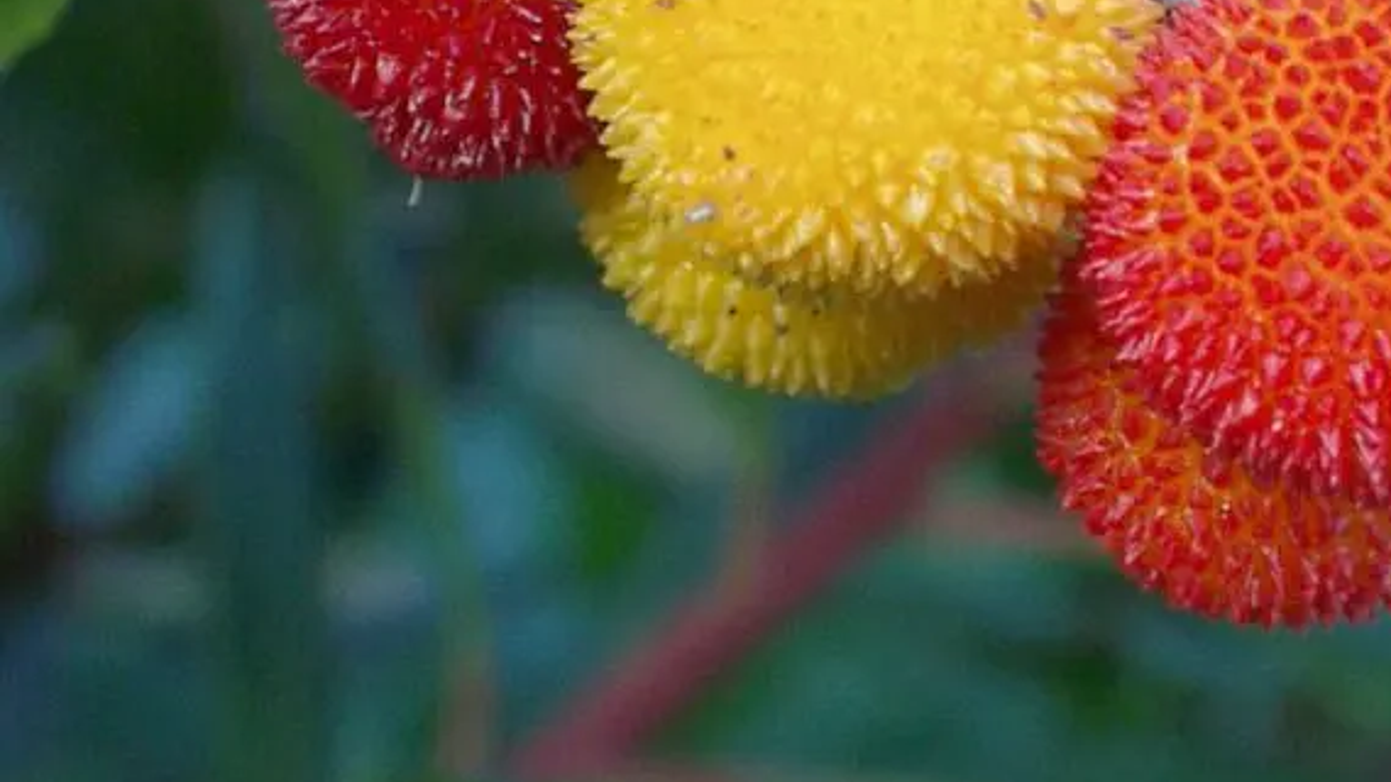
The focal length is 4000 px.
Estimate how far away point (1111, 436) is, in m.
0.137
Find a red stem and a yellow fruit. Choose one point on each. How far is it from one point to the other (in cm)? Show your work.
Red stem: at (763, 587), depth ≈ 23.4 cm
Yellow fruit: at (864, 8), depth ≈ 12.9 cm
Difference across the image ≈ 3.8 cm
Depth difference = 23.4 - 12.9 = 10.5 cm
Total distance = √(difference across the image² + depth difference²) = √(3.8² + 10.5²) = 11.2 cm
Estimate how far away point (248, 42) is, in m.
0.220
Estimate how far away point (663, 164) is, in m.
0.130
